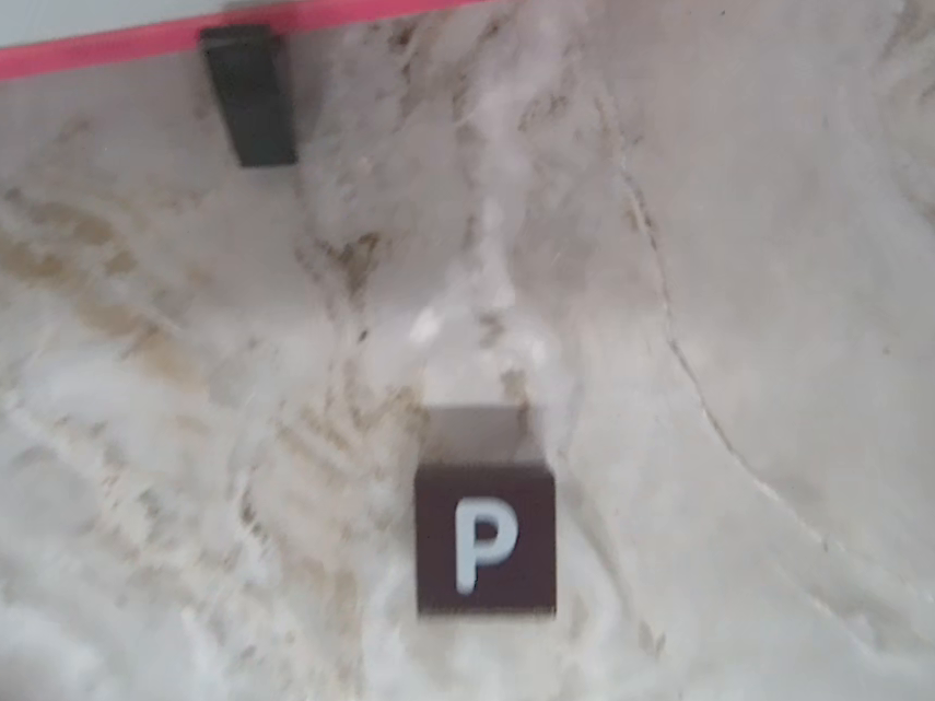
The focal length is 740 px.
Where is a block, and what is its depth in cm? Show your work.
Location: (484, 506)
Edges: (416, 539), (556, 539)
Size in pixels = 556 - 416 = 140 px
Actual size: about 2.9 cm
Depth = focal length * actual size / size in pixels = 740 * 2.9 / 140 = 15.3 cm
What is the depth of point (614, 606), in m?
0.169
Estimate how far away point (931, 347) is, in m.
0.162
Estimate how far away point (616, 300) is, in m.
0.163
